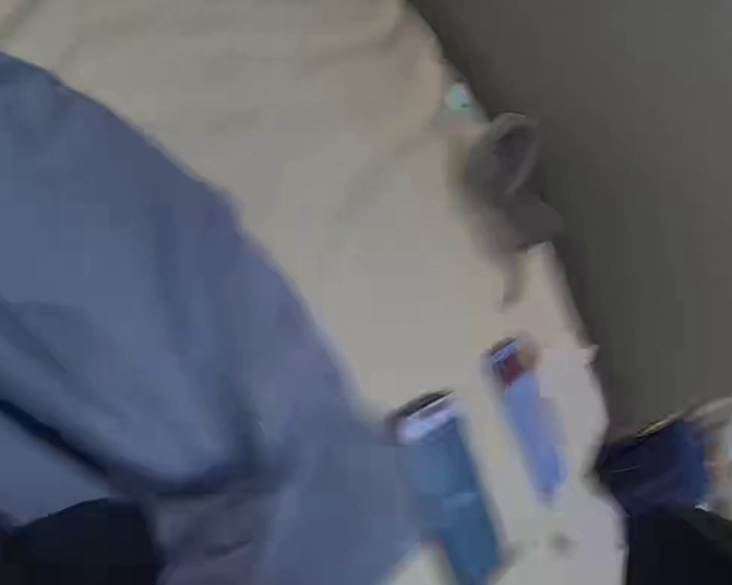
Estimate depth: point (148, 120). Somewhere near 19.7 cm.
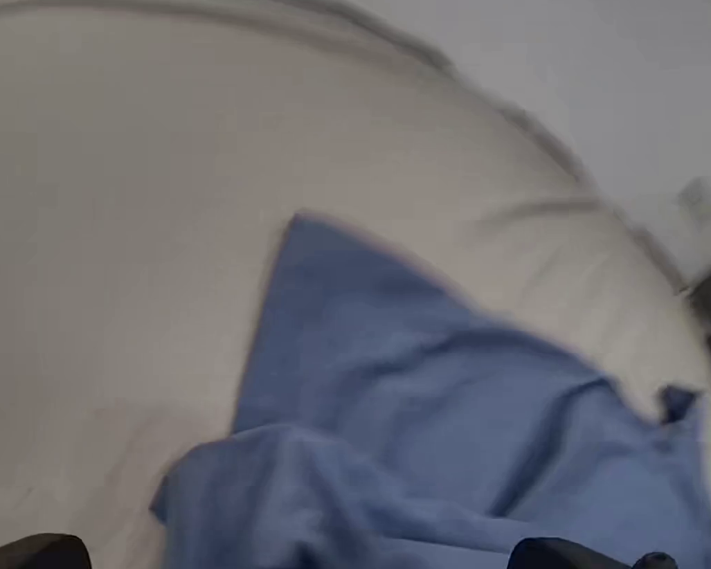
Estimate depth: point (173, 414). Somewhere near 12.1 cm.
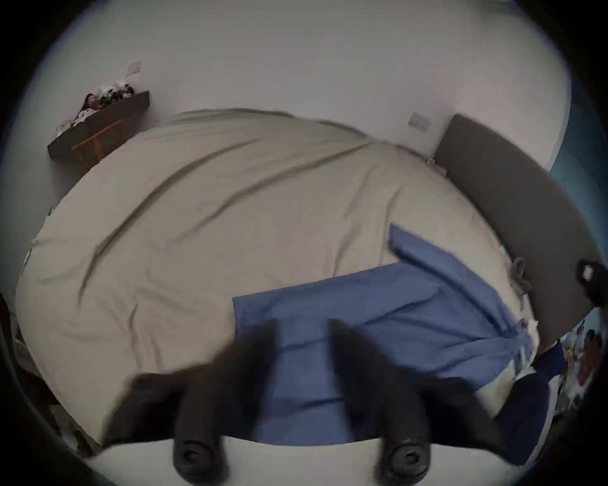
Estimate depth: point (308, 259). Somewhere near 26.7 cm.
